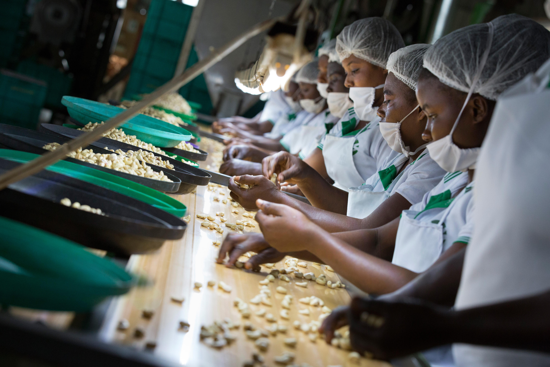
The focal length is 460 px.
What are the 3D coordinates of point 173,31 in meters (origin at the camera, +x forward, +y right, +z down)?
(6.00, -1.33, -2.01)

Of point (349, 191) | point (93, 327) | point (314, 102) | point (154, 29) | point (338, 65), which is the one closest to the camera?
point (93, 327)

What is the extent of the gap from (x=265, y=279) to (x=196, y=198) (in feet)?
2.31

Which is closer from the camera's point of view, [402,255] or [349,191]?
[402,255]

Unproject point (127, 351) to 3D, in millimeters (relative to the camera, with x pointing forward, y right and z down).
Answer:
(674, -218, 248)

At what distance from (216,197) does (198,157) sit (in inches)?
12.1

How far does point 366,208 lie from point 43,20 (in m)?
5.61

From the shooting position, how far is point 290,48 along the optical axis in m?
1.36

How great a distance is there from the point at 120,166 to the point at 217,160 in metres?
1.61

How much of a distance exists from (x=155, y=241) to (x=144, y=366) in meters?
0.36

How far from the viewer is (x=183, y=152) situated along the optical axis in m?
2.15

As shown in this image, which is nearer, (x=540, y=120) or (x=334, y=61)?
(x=540, y=120)

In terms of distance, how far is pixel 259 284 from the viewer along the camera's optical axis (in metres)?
1.22

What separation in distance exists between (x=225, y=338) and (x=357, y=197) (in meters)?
1.28

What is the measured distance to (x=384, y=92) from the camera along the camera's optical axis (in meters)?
2.01

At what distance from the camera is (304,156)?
3.57 m

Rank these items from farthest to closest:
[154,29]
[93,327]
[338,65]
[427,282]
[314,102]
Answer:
1. [154,29]
2. [314,102]
3. [338,65]
4. [427,282]
5. [93,327]

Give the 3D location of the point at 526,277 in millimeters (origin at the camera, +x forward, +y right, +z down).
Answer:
(842, 464, 173)

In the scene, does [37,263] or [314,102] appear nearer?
[37,263]

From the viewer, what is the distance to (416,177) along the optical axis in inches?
70.2

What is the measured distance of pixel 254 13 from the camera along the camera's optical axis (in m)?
6.22

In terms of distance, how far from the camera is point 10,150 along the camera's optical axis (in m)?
1.27

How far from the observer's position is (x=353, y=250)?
1.24m
